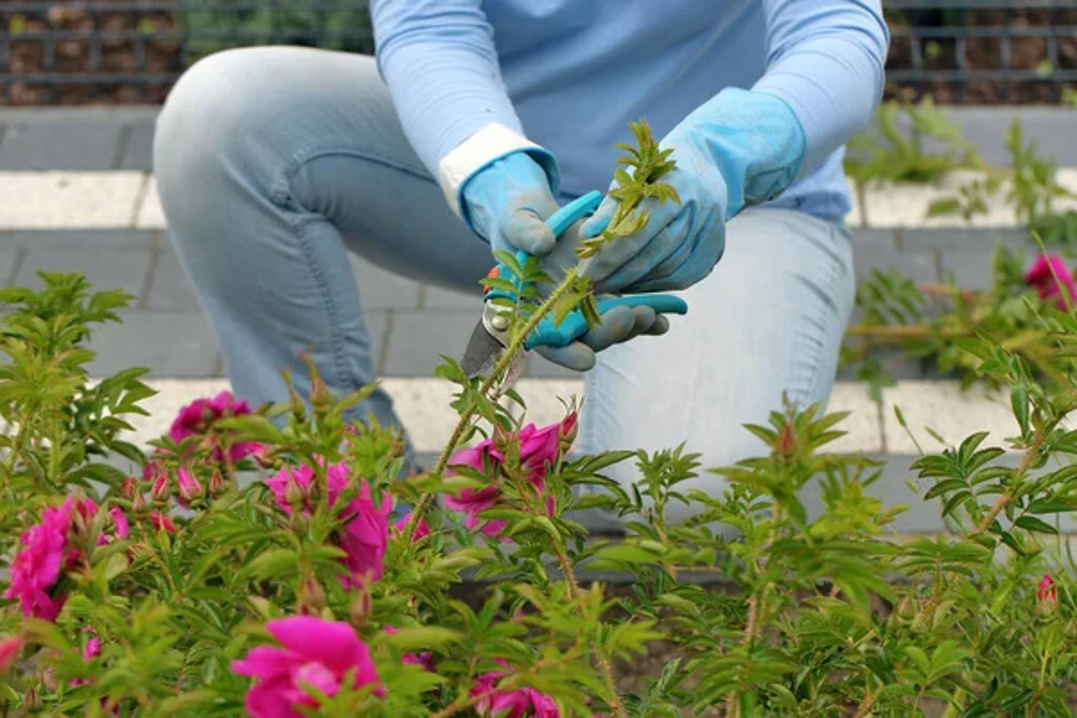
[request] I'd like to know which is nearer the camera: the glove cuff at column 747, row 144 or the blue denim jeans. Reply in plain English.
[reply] The glove cuff is closer to the camera.
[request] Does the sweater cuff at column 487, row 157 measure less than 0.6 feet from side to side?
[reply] Yes
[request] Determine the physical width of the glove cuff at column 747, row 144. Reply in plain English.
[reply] I'd put it at 0.3 feet.
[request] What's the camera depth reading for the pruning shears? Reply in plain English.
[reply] Somewhere near 5.7 feet.
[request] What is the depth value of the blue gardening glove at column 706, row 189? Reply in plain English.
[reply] I'd estimate 5.6 feet.
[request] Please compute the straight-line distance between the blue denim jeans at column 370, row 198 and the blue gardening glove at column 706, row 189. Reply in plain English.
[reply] The distance is about 1.7 feet.
